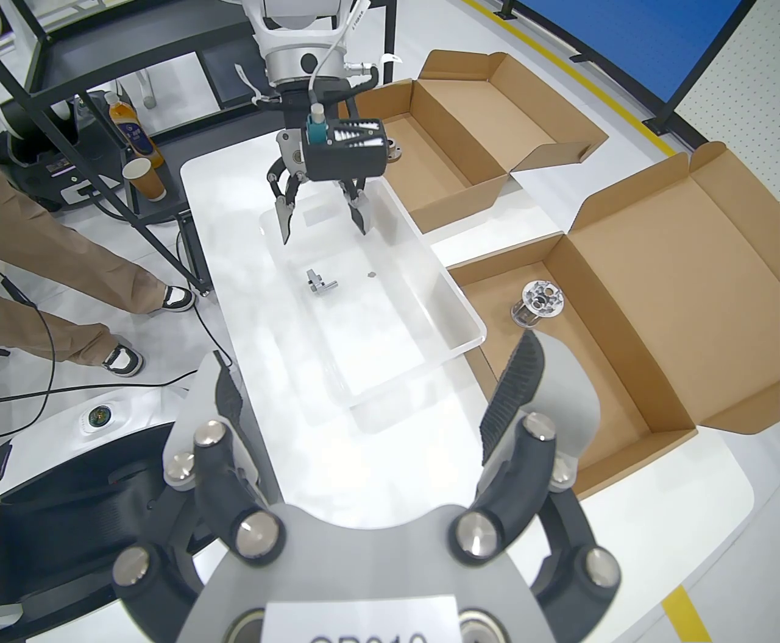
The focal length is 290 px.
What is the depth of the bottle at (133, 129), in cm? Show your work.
Real size ≈ 22.6 cm
Edge pixels: (106, 92), (160, 165)
Size in the image = √((160 - 106)² + (165 - 92)²) = 91 px
Distance from the camera = focal length · real size / size in the image = 290 · 22.6 / 91 = 72.0 cm
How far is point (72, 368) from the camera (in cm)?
101.2
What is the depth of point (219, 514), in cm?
6.2
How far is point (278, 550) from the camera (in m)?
0.055
